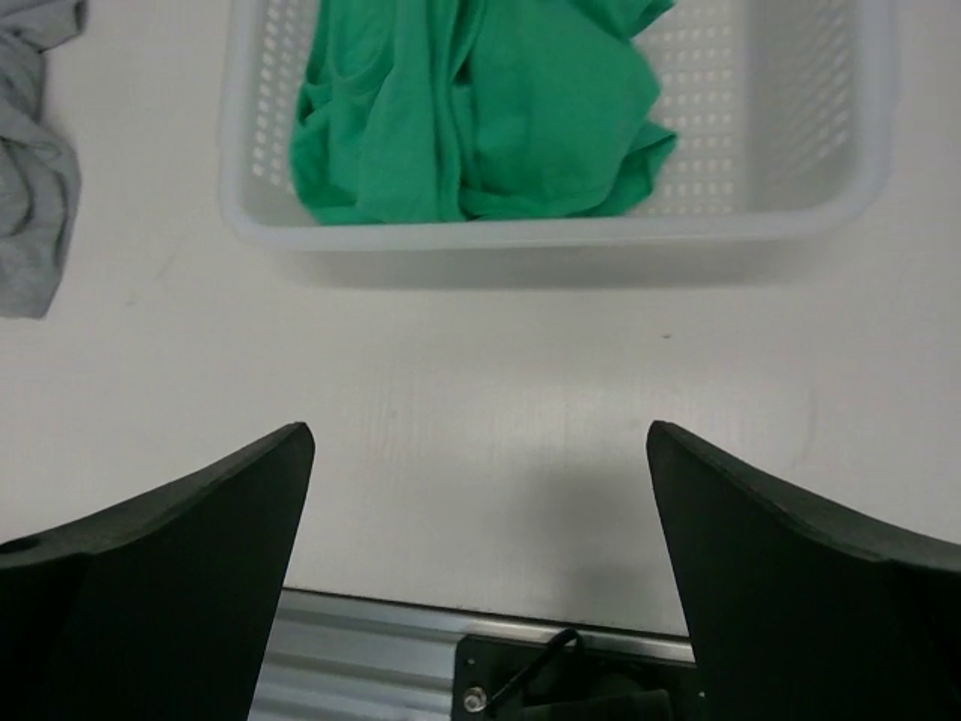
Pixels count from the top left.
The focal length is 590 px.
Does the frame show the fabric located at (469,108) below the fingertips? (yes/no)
no
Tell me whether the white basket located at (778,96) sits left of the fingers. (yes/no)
no
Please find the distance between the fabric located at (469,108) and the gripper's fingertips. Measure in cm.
22.1 cm
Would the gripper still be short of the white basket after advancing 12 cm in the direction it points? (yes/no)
yes
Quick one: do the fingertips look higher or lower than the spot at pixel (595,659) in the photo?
higher
